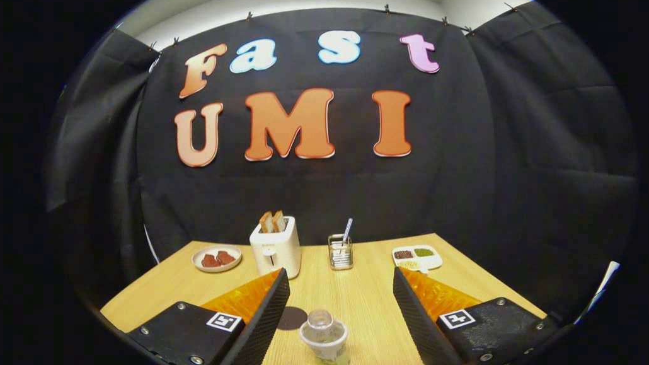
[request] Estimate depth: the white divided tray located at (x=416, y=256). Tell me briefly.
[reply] Roughly 55.1 cm.
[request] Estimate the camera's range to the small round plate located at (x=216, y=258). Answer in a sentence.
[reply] It's roughly 60.7 cm from the lens.
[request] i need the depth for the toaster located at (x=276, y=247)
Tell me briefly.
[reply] 49.1 cm from the camera.
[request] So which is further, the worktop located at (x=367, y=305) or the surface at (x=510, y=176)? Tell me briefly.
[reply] the surface at (x=510, y=176)
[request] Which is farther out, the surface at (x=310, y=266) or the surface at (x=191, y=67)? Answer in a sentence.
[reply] My answer is the surface at (x=191, y=67).
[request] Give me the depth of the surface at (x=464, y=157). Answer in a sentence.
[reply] That's 73.3 cm.
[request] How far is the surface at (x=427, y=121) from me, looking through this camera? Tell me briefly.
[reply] Approximately 73.3 cm.
